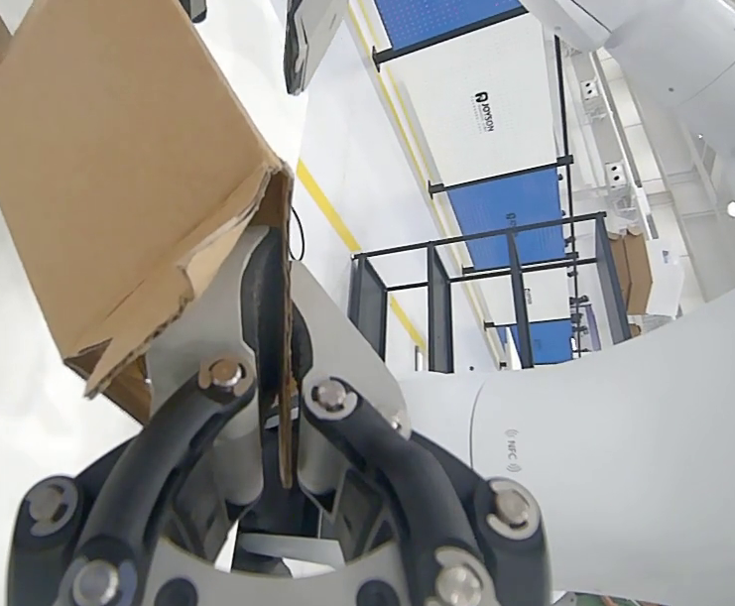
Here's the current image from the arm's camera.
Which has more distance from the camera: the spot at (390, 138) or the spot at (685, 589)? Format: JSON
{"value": "spot at (390, 138)"}

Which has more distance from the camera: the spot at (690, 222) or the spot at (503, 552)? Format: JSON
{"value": "spot at (690, 222)"}

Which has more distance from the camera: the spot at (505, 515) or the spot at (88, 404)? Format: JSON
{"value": "spot at (88, 404)"}

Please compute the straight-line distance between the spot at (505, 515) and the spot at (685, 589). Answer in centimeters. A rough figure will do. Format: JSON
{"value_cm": 42}

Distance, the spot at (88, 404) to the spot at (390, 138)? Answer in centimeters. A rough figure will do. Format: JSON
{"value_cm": 329}

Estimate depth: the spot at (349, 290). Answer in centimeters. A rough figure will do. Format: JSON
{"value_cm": 236}

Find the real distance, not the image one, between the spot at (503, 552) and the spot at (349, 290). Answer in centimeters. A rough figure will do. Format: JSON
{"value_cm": 229}

